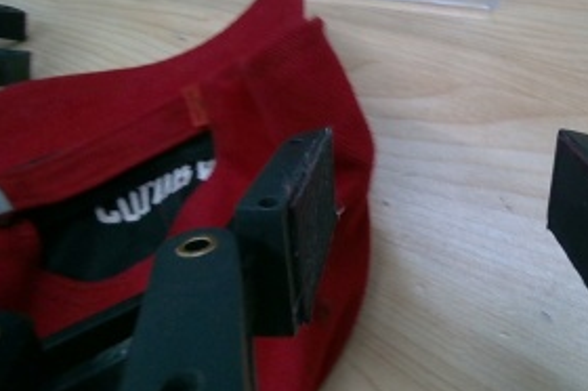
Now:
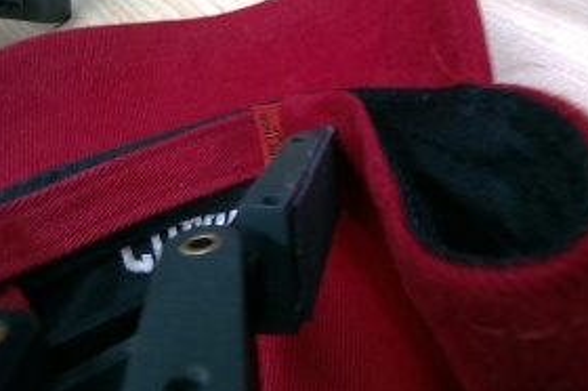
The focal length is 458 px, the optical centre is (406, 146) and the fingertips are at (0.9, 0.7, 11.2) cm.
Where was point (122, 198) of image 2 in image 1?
[99, 163]
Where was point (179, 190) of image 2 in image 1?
[138, 153]
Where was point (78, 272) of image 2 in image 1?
[66, 222]
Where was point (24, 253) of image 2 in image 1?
[33, 197]
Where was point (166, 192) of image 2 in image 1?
[129, 155]
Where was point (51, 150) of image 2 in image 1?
[42, 146]
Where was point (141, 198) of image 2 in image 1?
[112, 161]
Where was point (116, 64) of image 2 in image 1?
[81, 97]
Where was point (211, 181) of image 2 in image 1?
[161, 144]
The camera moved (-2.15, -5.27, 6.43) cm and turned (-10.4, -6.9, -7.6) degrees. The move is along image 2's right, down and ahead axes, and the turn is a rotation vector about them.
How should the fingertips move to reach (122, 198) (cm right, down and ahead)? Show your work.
Match in image 1: (99, 163)
Lens distortion: small
With the camera's turn undone = (99, 163) rotated by (10.4, 6.9, 7.6) degrees = (175, 46)
Disparity in y = 46 - 198 = -152 px
Pixels from centre = 46 - 146 = -100 px
Depth = (focal length · move down - pixels from centre · move ahead) / disparity = (458 · (-5.27) - (-100) · 6.43) / (-152) = (-2413.66 - (-643)) / (-152) = -1770.66 / (-152) = 11.6 cm
Right of the camera = (x - centre x) · depth / focal length = (122 - 406) · 11.6 / 458 = -7.2 cm
Down from the camera = (y - centre y) · depth / focal length = (198 - 146) · 11.6 / 458 = 1.3 cm
Offset = (right, down, depth) - fingertips = (-7.2, 1.3, 11.6) - (0.9, 0.7, 11.2) = (-8.1, 0.6, 0.4) cm
Between the fingers? no
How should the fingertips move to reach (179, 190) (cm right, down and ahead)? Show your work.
Match in image 1: (138, 153)
Lens distortion: small
With the camera's turn undone = (138, 153) rotated by (10.4, 6.9, 7.6) degrees = (210, 41)
Disparity in y = 41 - 190 = -149 px
Pixels from centre = 41 - 146 = -105 px
Depth = (focal length · move down - pixels from centre · move ahead) / disparity = (458 · (-5.27) - (-105) · 6.43) / (-149) = (-2413.66 - (-675.15)) / (-149) = -1738.51 / (-149) = 11.7 cm
Right of the camera = (x - centre x) · depth / focal length = (179 - 406) · 11.7 / 458 = -5.8 cm
Down from the camera = (y - centre y) · depth / focal length = (190 - 146) · 11.7 / 458 = 1.1 cm
Offset = (right, down, depth) - fingertips = (-5.8, 1.1, 11.7) - (0.9, 0.7, 11.2) = (-6.7, 0.4, 0.5) cm
Between the fingers? no
